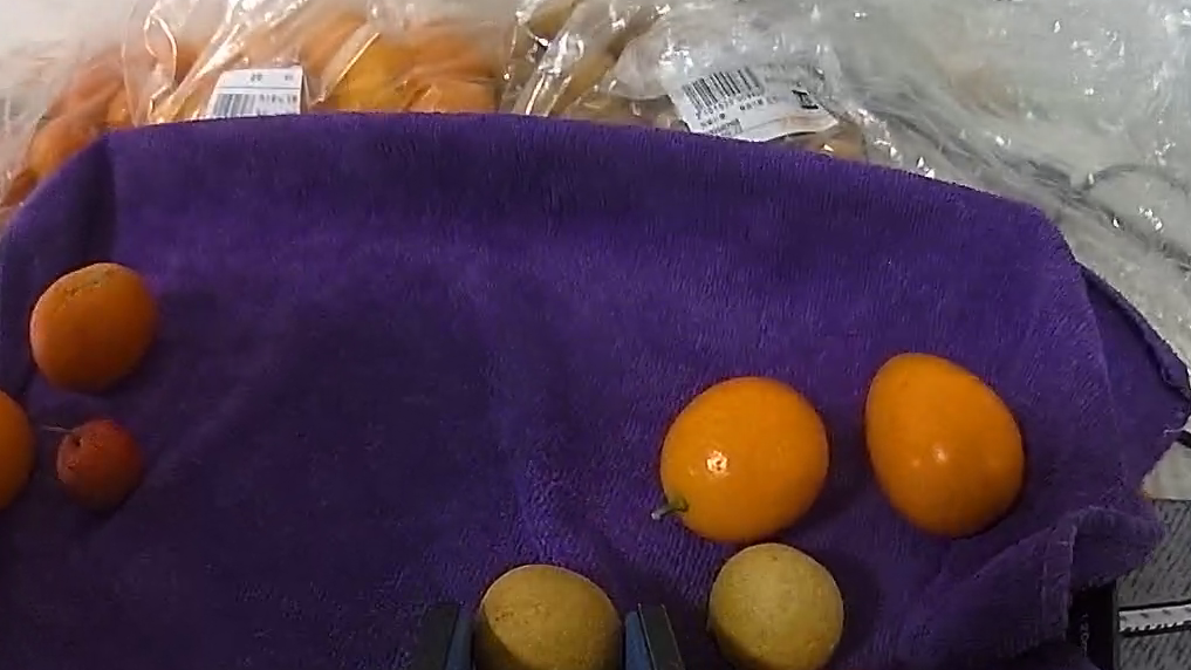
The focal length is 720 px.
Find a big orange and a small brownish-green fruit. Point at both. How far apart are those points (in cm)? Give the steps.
Big orange: pixel (745, 456), depth ≈ 12.8 cm
Small brownish-green fruit: pixel (543, 626), depth ≈ 11.4 cm
Difference across the image ≈ 4.5 cm
Depth difference = 12.8 - 11.4 = 1.4 cm
Total distance = √(difference across the image² + depth difference²) = √(4.5² + 1.4²) = 4.7 cm
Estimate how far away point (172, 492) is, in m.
0.164
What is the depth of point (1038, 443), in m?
0.122
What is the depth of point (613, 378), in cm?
16.9
